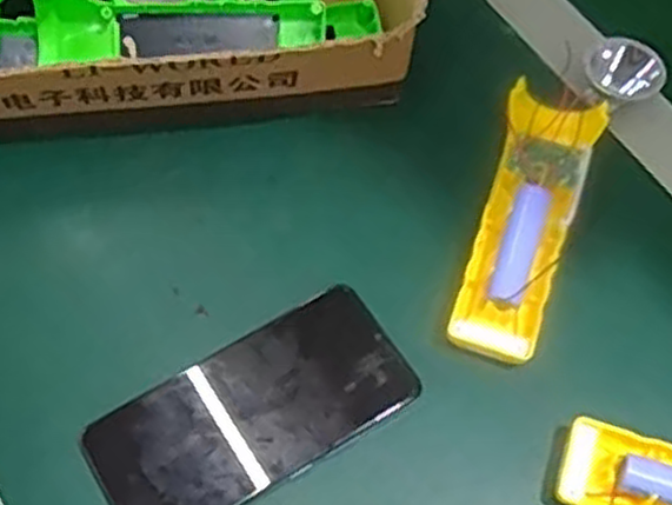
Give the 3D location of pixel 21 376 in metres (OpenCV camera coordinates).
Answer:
(-0.166, 0.065, 0.428)

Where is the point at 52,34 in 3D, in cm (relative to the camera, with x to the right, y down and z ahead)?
(-16.5, -12.6, 47.8)

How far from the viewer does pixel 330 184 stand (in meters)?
0.503

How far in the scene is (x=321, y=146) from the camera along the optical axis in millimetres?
515

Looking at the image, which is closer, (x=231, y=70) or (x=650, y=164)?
(x=231, y=70)

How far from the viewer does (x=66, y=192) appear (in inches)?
18.99

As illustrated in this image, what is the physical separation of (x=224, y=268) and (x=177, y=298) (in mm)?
32

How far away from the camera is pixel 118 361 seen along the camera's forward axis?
438 mm

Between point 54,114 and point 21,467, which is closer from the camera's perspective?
point 21,467

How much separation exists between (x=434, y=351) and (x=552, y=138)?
13.4cm

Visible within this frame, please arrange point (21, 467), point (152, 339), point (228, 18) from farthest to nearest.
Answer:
point (228, 18)
point (152, 339)
point (21, 467)

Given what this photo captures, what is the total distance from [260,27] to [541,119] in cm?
16.5

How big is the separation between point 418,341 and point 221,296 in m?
0.107

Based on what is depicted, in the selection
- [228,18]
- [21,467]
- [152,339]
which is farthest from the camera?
[228,18]

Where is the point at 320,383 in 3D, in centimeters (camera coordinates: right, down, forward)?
(-0.9, 6.7, 43.4)

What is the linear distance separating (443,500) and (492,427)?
1.81 inches

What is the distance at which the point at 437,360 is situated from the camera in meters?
0.452

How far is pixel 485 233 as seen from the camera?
1.560ft

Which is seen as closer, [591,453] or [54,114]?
[591,453]

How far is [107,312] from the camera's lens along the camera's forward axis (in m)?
0.451

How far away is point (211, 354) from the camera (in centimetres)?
44.0

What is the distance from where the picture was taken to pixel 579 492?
0.415 m

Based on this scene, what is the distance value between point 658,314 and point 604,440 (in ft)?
0.317
